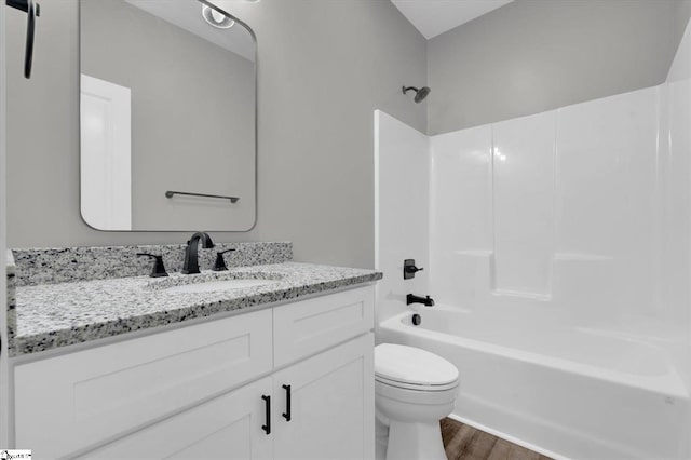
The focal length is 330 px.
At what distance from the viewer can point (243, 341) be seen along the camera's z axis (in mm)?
749

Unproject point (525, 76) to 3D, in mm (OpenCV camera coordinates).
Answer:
(1254, -1073, 2275)

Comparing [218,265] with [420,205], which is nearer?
[218,265]

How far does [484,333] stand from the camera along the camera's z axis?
2350 mm

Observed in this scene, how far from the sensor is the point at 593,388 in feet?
4.65

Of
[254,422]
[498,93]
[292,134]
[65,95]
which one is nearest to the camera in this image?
[254,422]

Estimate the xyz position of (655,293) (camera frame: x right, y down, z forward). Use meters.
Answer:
(1.73, 0.35, 1.82)

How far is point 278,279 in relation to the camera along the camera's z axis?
115cm

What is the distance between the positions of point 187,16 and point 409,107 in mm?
1657

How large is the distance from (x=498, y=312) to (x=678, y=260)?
103 centimetres

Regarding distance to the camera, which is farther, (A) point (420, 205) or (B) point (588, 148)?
(A) point (420, 205)

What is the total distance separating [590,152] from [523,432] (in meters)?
1.66

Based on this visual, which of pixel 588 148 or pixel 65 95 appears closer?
pixel 65 95

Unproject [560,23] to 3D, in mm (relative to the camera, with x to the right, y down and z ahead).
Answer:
(1415, -1358, 2143)

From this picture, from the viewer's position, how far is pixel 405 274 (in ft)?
7.51

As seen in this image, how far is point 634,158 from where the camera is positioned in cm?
190

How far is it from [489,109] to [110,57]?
2.30 meters

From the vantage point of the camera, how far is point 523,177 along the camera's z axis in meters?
2.25

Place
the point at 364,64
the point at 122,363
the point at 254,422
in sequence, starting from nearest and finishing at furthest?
1. the point at 122,363
2. the point at 254,422
3. the point at 364,64

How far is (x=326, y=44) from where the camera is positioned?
69.6 inches

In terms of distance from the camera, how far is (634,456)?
1.34 metres

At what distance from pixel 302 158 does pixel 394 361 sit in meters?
1.06

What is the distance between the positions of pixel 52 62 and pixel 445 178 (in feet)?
7.62
